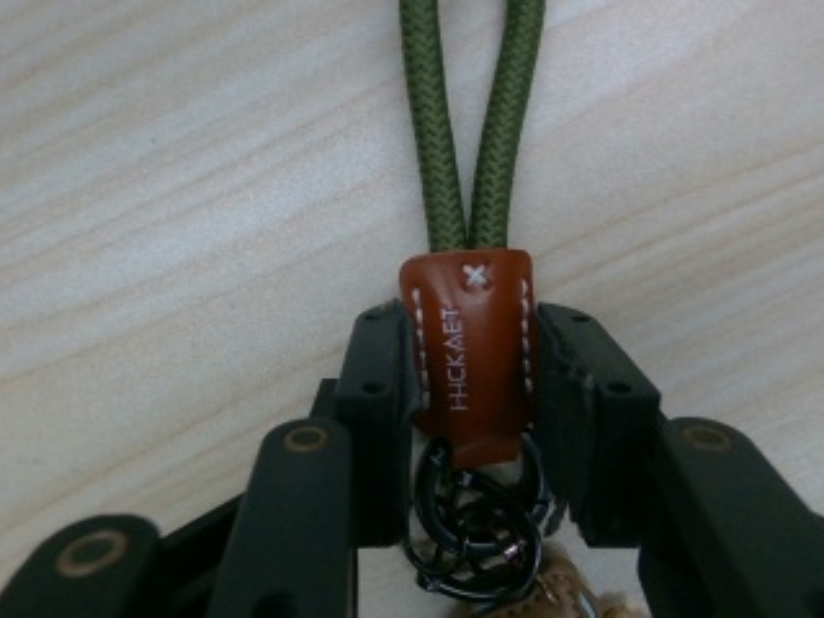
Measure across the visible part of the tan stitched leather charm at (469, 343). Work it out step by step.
Real size ≈ 3.4 cm
Opposite edges: (464, 251), (477, 464)
Size in pixels = √((477 - 464)² + (464 - 251)²) = 213 px
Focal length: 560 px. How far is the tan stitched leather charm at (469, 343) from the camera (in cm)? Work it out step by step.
Depth = focal length × real size / size in pixels = 560 × 3.4 / 213 = 8.9 cm
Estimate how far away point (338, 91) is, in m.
0.11
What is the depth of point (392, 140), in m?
0.11
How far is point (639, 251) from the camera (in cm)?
11.1
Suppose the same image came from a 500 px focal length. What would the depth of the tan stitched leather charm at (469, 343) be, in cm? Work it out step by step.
Depth = focal length × real size / size in pixels = 500 × 3.4 / 213 = 8.0 cm
